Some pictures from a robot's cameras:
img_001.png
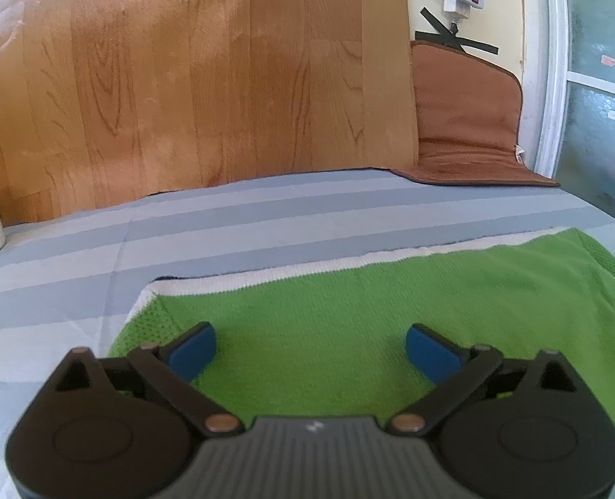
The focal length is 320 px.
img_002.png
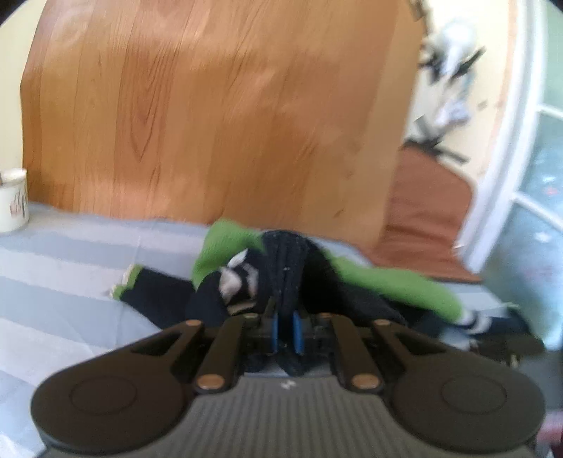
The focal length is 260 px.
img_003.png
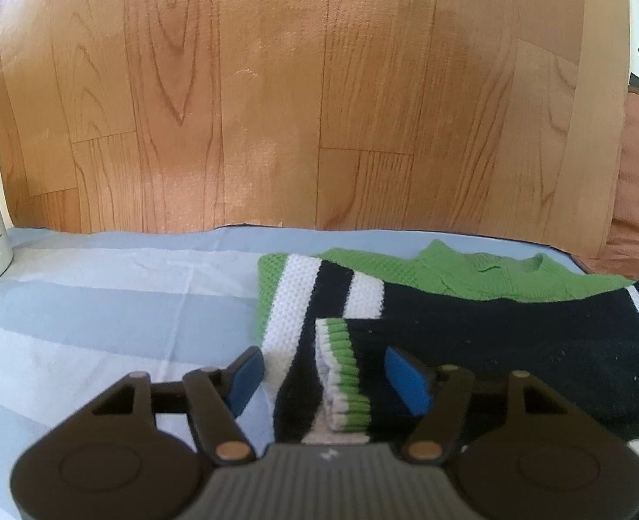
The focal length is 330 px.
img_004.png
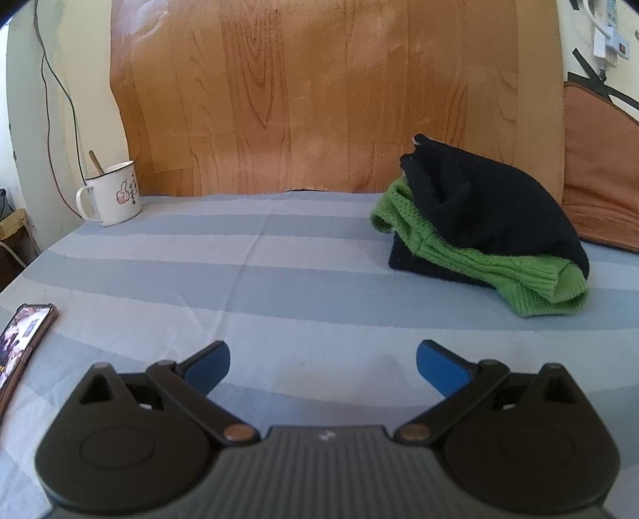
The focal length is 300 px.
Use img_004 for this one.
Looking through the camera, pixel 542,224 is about 8.0 inches away.
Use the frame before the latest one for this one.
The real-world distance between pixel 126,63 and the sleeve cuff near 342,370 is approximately 12.2 inches.
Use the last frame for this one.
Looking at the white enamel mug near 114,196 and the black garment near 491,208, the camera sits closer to the black garment.
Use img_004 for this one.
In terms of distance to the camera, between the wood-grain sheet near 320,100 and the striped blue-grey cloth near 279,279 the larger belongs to the wood-grain sheet.
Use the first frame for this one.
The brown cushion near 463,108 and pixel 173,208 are 21.7 inches apart.
